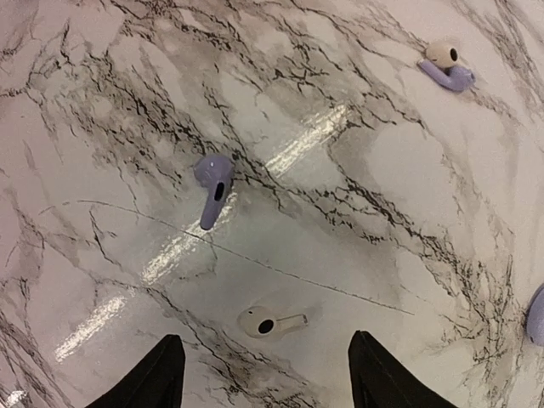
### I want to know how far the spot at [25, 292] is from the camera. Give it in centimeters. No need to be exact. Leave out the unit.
13

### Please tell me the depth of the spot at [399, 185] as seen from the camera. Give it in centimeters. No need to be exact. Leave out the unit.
13

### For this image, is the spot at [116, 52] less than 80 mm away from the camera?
no

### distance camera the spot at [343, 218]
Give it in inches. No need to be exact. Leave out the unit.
5

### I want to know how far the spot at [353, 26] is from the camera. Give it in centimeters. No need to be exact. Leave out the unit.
13

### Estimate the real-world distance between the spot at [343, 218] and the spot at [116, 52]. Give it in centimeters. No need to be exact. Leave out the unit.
14

